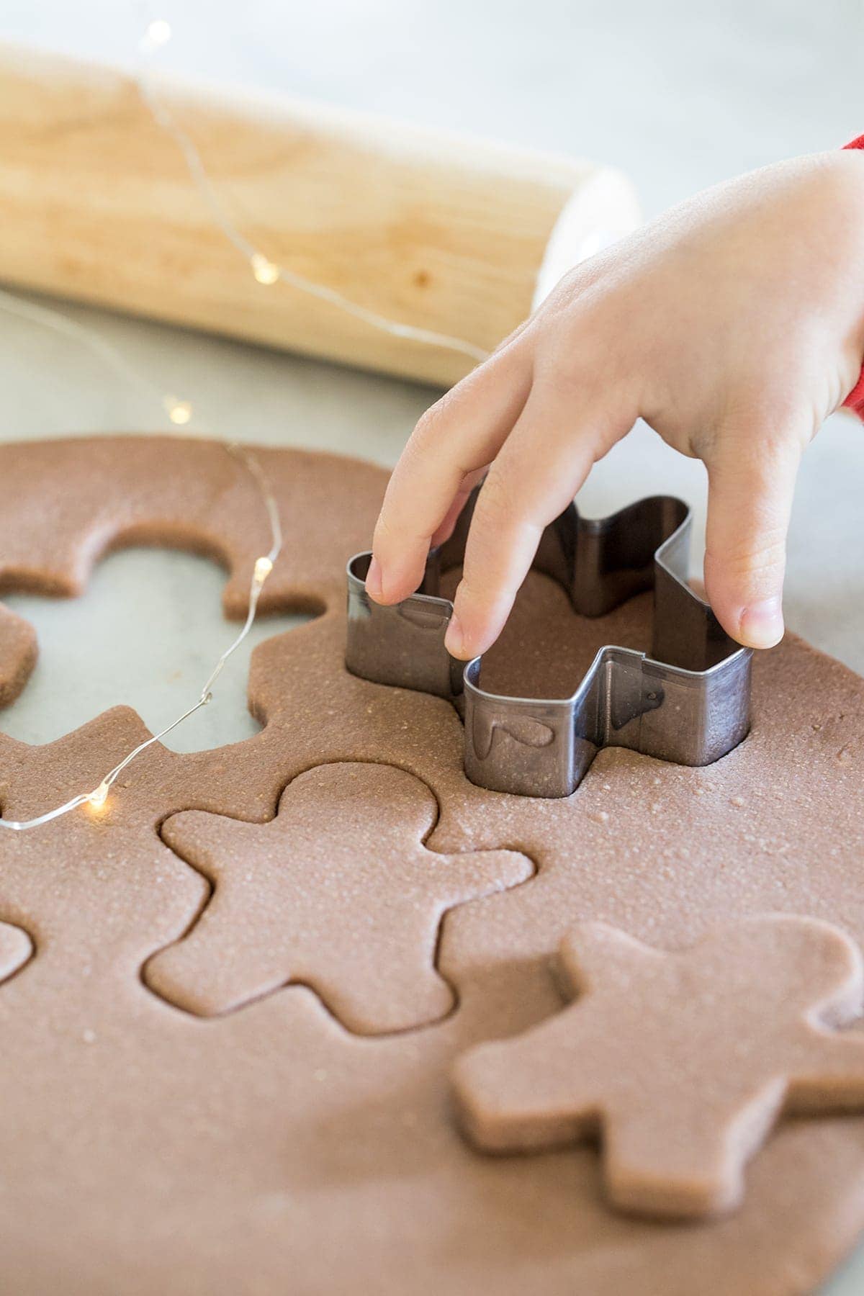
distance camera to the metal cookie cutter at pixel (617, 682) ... 35.8 cm
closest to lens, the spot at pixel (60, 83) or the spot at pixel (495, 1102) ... The spot at pixel (495, 1102)
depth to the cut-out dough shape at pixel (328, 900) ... 33.7 cm
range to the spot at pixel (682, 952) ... 32.2 cm
